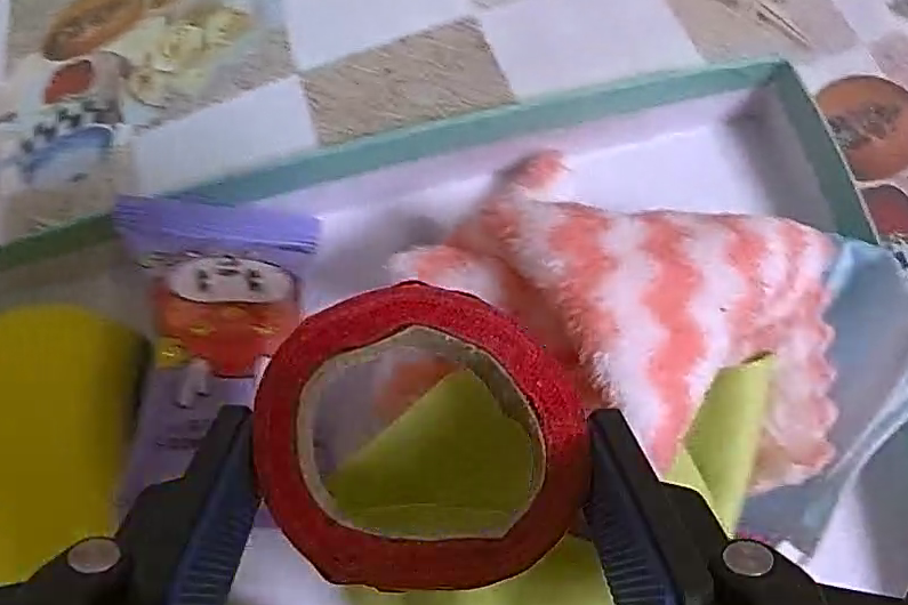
<question>If the red tape roll gets picked up only if it is not farther from the camera than the yellow sponge, does the red tape roll get picked up?</question>
<answer>yes</answer>
<question>Which way, left or right, should the view swing so the shot moves off the yellow sponge and onto the red tape roll?</question>
<answer>right</answer>
<question>If this photo were mirrored horizontally, would the yellow sponge appear to the right or left of the red tape roll?</question>
<answer>right</answer>
<question>Would the yellow sponge need a longer hook than the red tape roll to pull it in to the camera?</question>
<answer>yes</answer>
